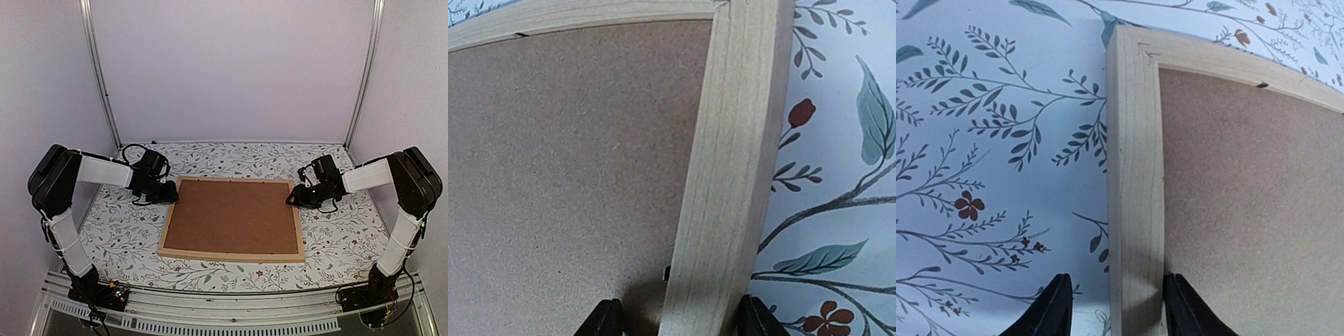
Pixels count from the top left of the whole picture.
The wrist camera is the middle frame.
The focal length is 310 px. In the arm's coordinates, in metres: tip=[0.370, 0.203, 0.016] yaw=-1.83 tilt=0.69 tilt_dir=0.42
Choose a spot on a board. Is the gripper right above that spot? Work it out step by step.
Board: pixel (546, 173)
Where the gripper would land: (679, 313)
Error right in the picture ≈ -0.062 m
Error up in the picture ≈ 0.047 m
Picture right, in the arm's axes = (cos(yaw), sin(yaw)) = (cos(-1.83), sin(-1.83)) = (-0.256, -0.967)
Picture up, in the arm's axes = (-sin(yaw), cos(yaw)) = (0.967, -0.256)
Move = error right × picture right + error up × picture up = -0.062 × (-0.256, -0.967) + 0.047 × (0.967, -0.256) = (0.061, 0.048) m
Target = tip + move = (0.370, 0.203) + (0.061, 0.048) = (0.431, 0.251) m
Distance to move = √(0.061² + 0.048²) = 0.078 m
Lined up (within 0.02 m)? 0.078 ≥ 0.02, so no
